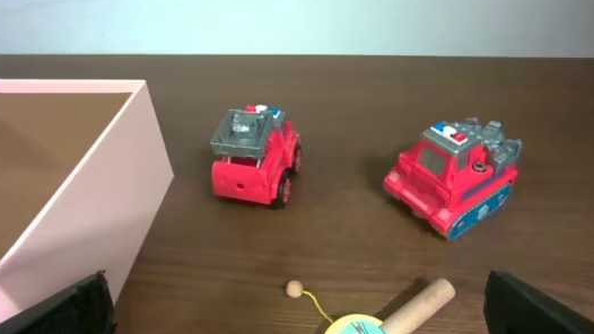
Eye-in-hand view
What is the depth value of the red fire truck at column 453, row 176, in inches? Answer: Approximately 11 in
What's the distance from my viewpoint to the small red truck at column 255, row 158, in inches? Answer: Approximately 11 in
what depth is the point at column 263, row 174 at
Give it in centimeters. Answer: Approximately 28 cm
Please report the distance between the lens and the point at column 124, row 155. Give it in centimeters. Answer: Approximately 26 cm
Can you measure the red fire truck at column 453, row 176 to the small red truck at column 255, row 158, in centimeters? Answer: Approximately 15 cm
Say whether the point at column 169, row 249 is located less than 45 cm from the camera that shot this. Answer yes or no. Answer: Yes
